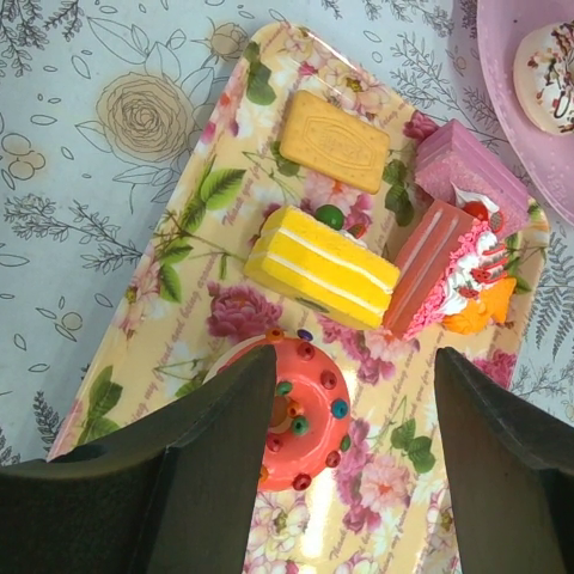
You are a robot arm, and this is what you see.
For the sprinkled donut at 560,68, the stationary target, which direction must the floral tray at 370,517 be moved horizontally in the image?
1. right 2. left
1
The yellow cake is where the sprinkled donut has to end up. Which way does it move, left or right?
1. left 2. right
1
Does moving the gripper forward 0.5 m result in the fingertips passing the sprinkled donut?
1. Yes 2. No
1
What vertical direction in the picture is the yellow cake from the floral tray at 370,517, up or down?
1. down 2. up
2
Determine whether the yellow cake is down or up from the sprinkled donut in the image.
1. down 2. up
1
